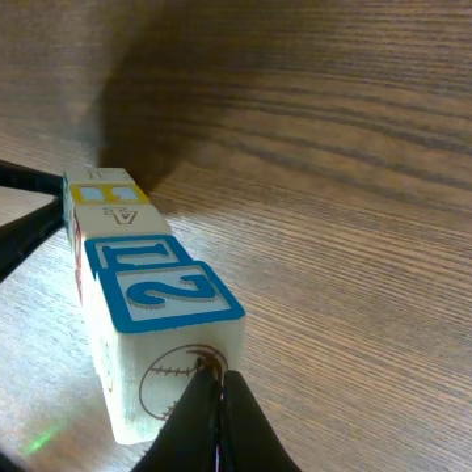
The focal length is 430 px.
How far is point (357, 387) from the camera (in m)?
0.19
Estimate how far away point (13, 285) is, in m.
0.30
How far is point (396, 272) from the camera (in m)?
0.17
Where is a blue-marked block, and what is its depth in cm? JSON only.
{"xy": [163, 296], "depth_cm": 10.6}
